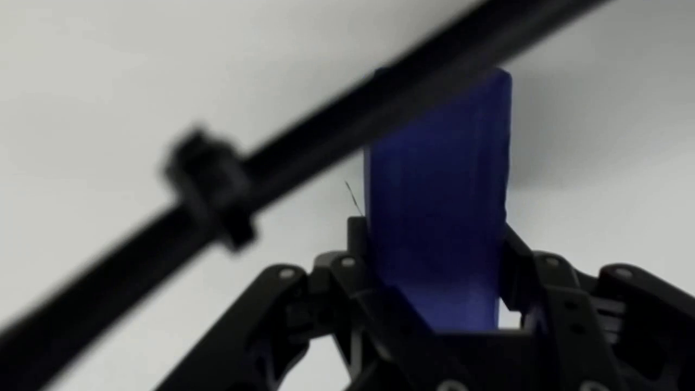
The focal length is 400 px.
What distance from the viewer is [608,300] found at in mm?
115

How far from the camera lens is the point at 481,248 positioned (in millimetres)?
142

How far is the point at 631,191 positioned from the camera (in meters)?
0.203

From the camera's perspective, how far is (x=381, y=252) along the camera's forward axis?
0.471 feet

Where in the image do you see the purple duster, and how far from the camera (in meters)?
(440,184), 0.139 meters

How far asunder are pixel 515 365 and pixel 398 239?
63mm

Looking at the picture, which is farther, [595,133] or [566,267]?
[595,133]

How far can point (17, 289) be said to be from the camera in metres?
0.246

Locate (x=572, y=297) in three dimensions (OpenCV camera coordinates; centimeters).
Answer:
(5.5, 2.5, 9.9)

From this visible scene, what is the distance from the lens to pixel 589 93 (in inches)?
7.42

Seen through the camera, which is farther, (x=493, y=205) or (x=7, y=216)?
(x=7, y=216)

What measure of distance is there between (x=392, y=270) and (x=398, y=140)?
0.153 feet

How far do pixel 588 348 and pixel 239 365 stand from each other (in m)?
0.071

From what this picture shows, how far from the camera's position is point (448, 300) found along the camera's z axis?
14.4 cm

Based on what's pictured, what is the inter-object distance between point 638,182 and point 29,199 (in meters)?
0.328

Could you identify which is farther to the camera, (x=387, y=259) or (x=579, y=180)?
(x=579, y=180)

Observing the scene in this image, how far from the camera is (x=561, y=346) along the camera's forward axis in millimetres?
80

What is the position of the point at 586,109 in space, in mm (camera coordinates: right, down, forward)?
(113, -42, 191)
